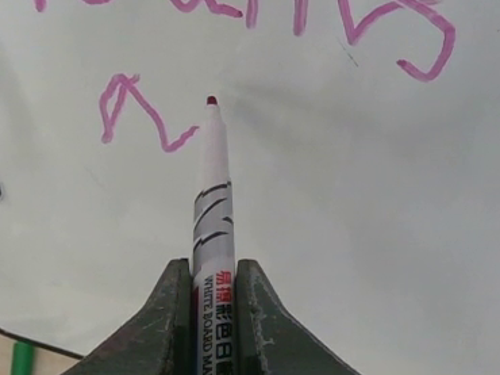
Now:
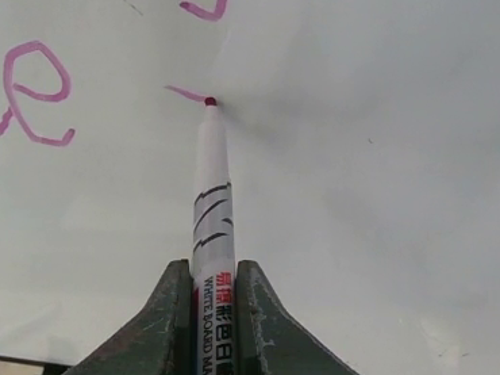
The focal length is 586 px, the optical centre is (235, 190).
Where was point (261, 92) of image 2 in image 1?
[445, 152]
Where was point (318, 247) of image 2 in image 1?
[444, 304]
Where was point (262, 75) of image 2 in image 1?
[452, 136]
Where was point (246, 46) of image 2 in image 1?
[447, 108]
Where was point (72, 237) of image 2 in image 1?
hidden
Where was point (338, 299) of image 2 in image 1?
[446, 357]
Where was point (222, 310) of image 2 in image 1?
on the gripper
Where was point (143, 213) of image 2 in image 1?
[283, 245]
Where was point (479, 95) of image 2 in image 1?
out of view
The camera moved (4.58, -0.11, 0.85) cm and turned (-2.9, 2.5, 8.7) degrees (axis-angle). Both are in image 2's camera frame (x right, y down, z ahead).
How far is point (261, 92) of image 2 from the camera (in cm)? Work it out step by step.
Same point in image 1: (445, 152)
Lens distortion: small
Corrected for the turn = (445, 152) rotated by (2.9, -2.5, -8.7) degrees = (408, 94)
Disparity in x = 408 - 261 = 147 px
Pixels from centre = 408 - 235 = 173 px
Depth = (focal length · move right - pixels from centre · move ahead) / disparity = (586 · 4.58 - 173 · 0.85) / 147 = (2683.88 - 147.05) / 147 = 2536.83 / 147 = 17.3 cm
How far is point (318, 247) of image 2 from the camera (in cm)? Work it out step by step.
Same point in image 1: (444, 304)
Lens distortion: small
Corrected for the turn = (444, 304) rotated by (2.9, -2.5, -8.7) degrees = (427, 242)
Disparity in x = 427 - 318 = 109 px
Pixels from centre = 427 - 235 = 192 px
Depth = (focal length · move right - pixels from centre · move ahead) / disparity = (586 · 4.58 - 192 · 0.85) / 109 = (2683.88 - 163.2) / 109 = 2520.68 / 109 = 23.1 cm
